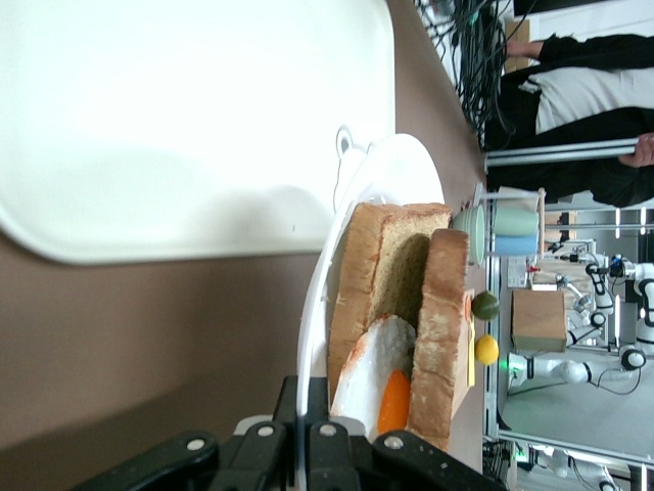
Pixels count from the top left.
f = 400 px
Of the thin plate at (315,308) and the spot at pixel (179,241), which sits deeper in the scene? The spot at pixel (179,241).
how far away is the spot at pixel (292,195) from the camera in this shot 28.1 cm.
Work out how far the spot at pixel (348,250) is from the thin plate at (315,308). 4.5 cm.
